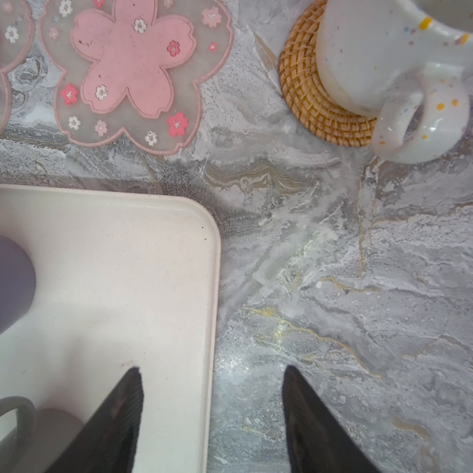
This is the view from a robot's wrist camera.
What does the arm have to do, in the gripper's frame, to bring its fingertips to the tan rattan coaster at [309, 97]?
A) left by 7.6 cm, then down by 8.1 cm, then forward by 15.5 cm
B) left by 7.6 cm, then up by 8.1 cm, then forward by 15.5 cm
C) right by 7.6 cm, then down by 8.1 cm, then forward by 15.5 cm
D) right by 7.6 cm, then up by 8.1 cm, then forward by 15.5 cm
D
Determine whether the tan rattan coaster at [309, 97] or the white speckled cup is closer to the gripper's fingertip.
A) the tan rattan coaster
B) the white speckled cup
B
